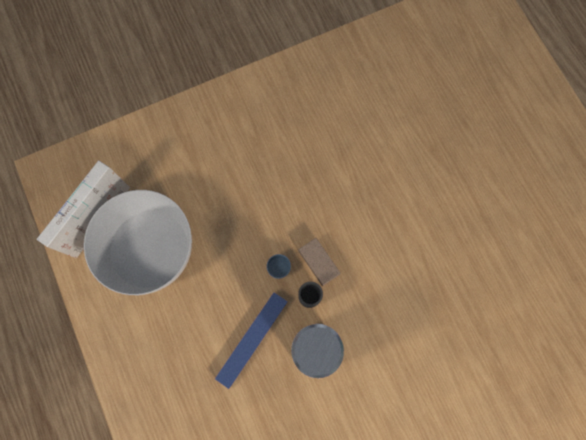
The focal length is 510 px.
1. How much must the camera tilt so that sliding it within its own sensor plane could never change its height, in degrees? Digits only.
13
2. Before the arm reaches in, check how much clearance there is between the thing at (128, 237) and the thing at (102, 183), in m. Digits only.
0.009
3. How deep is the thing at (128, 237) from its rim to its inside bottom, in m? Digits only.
0.061
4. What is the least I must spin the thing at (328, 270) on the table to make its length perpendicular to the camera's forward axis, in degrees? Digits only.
56
